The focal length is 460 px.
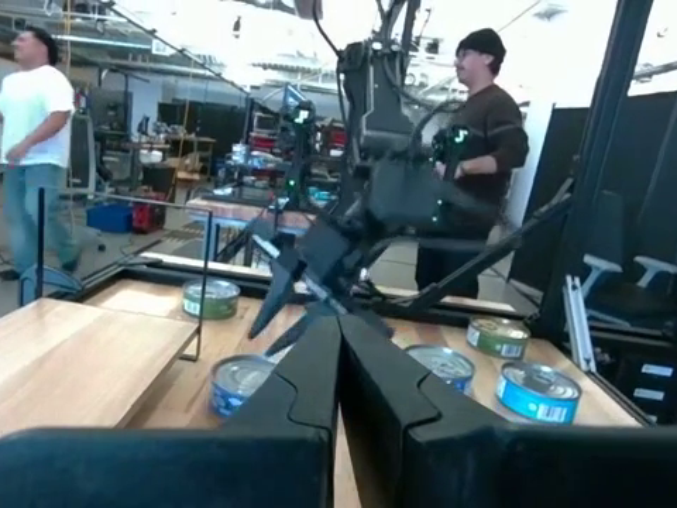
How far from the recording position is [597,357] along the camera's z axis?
2.596 ft

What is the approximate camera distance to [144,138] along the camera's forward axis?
4047 millimetres

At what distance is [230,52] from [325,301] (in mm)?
3994

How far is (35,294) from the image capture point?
57.2cm

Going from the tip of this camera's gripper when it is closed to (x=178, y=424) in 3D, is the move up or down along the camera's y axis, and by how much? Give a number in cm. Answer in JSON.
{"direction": "down", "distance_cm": 13.6}

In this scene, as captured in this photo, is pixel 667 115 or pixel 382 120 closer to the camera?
pixel 382 120

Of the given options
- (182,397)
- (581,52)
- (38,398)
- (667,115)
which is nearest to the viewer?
(38,398)

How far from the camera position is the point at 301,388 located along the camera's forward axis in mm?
68

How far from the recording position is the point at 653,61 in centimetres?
351.6

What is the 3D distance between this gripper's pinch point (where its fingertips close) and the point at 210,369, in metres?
0.439

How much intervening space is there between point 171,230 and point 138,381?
4098 millimetres

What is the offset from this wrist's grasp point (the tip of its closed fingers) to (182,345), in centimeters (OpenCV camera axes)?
(-16.5, 7.6, 35.9)

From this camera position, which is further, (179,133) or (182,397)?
(179,133)

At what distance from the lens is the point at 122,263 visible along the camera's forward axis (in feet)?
2.570

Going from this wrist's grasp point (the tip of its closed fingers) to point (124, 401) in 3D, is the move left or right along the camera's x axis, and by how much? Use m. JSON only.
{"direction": "left", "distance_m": 0.173}

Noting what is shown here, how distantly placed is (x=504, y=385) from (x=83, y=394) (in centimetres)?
44.1

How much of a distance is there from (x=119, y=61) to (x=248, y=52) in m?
1.220

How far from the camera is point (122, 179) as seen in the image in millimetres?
4034

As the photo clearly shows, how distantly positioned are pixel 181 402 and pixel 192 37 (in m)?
4.170

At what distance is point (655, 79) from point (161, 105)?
3.896 metres

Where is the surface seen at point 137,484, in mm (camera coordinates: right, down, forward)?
(-16, 18, 35)

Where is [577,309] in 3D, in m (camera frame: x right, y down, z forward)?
(0.361, 0.085, 0.723)

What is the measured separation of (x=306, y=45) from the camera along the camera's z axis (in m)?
3.824

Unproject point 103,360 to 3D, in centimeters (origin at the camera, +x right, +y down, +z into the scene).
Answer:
(-21.9, 9.9, 40.7)

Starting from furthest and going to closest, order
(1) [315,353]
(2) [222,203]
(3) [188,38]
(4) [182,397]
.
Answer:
(3) [188,38]
(2) [222,203]
(4) [182,397]
(1) [315,353]

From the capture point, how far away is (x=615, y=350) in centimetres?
79.1

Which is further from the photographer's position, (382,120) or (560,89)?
(560,89)
